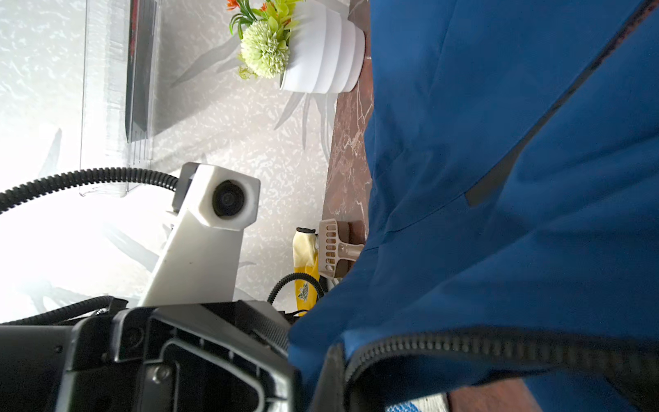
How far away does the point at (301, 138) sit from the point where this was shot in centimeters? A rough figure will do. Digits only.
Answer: 61
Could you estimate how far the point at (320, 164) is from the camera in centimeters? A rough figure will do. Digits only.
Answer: 63
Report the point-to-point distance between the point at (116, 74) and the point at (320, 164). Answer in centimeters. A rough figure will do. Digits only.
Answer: 39
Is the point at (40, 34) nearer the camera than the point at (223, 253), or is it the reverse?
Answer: point at (223, 253)
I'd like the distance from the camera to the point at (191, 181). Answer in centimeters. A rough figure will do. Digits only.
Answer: 16
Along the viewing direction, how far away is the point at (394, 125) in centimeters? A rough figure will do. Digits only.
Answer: 25
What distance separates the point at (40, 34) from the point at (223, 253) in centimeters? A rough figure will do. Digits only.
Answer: 58
